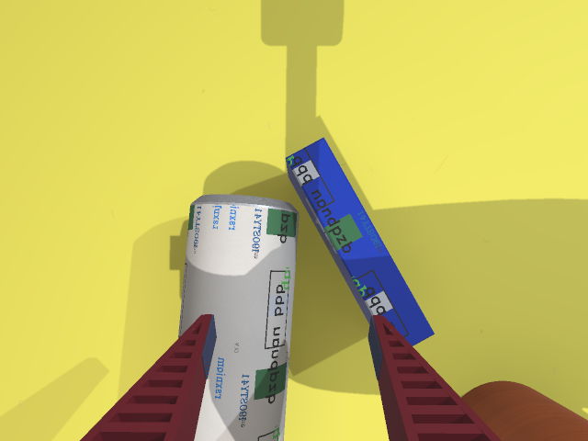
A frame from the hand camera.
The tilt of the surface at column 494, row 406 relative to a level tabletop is 89°.
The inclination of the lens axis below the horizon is 85°.
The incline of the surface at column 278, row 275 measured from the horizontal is 48°.
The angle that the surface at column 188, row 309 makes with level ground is 47°.
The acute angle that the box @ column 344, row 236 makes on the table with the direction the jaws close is 61°.
